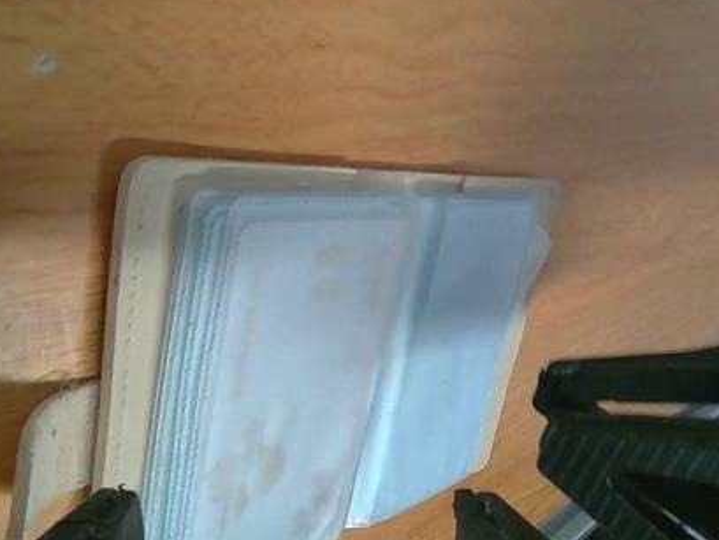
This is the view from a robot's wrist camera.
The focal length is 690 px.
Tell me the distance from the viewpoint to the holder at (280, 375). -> 5.7 in
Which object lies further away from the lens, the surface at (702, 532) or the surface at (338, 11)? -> the surface at (702, 532)
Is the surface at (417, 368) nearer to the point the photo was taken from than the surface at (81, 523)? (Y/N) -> N
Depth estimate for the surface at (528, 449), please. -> 12.1 in
